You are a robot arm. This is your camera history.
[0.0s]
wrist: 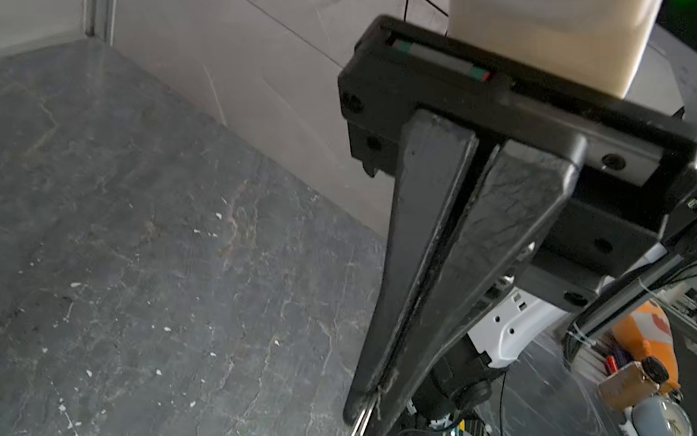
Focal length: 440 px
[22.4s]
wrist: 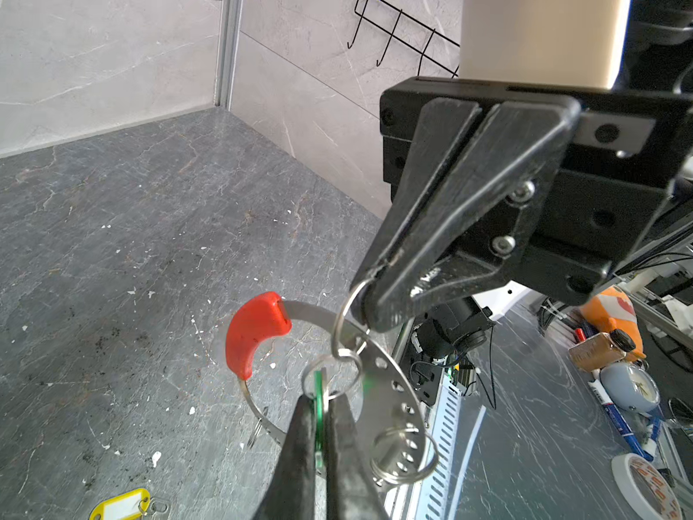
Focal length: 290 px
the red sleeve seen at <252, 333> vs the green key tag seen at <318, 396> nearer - the green key tag
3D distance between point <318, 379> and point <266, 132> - 87.4cm
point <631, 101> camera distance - 9.5cm
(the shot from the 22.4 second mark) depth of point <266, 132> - 84.2cm
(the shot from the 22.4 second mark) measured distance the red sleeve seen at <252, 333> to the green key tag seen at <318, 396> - 4.1cm
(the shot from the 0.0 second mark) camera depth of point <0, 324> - 42.3cm
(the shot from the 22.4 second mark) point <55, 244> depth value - 38.7cm
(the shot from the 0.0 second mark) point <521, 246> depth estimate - 10.7cm
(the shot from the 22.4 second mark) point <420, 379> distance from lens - 50.1cm
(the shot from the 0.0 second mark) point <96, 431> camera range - 39.3cm
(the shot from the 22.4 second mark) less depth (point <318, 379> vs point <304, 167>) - point <318, 379>
